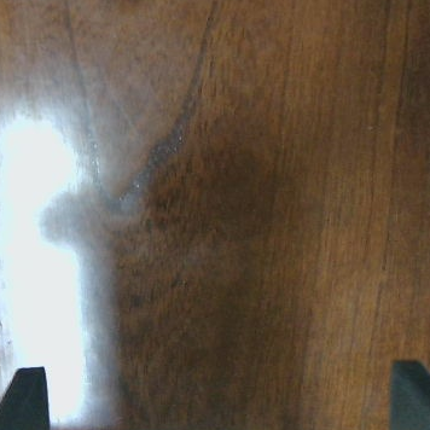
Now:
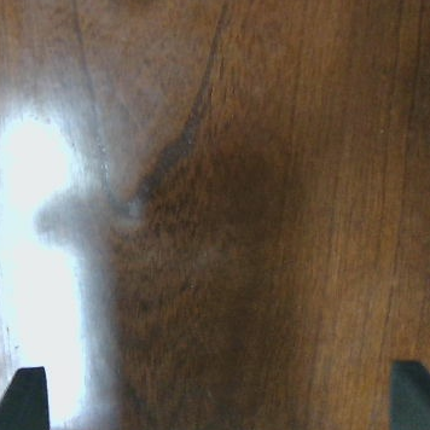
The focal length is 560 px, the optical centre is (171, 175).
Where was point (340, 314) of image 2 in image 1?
[329, 309]
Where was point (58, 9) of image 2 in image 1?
[49, 6]
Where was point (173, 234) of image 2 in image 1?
[164, 230]
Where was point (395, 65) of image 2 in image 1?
[383, 62]
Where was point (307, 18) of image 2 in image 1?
[295, 16]
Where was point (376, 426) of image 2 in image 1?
[366, 421]
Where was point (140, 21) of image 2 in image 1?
[131, 18]
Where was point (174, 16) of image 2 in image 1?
[164, 13]
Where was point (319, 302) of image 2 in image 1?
[309, 297]
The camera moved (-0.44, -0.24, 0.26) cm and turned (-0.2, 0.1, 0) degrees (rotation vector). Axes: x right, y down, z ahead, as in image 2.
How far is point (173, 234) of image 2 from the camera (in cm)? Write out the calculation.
Same point in image 1: (164, 230)
Lens distortion: small
With the camera's turn undone = (164, 230) rotated by (0.2, -0.1, 0) degrees = (163, 228)
Disparity in x = 163 - 173 = -10 px
Pixels from centre = 163 - 171 = -8 px
Depth = (focal length · move right - pixels from centre · move ahead) / disparity = (560 · (-0.44) - (-8) · 0.26) / (-10) = (-246.4 - (-2.08)) / (-10) = -244.32 / (-10) = 24.4 cm
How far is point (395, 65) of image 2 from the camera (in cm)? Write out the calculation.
Same point in image 1: (383, 62)
Lens distortion: small
With the camera's turn undone = (383, 62) rotated by (0.2, -0.1, 0) degrees = (382, 60)
Disparity in x = 382 - 395 = -13 px
Pixels from centre = 382 - 171 = 211 px
Depth = (focal length · move right - pixels from centre · move ahead) / disparity = (560 · (-0.44) - 211 · 0.26) / (-13) = (-246.4 - 54.86) / (-13) = -301.26 / (-13) = 23.2 cm
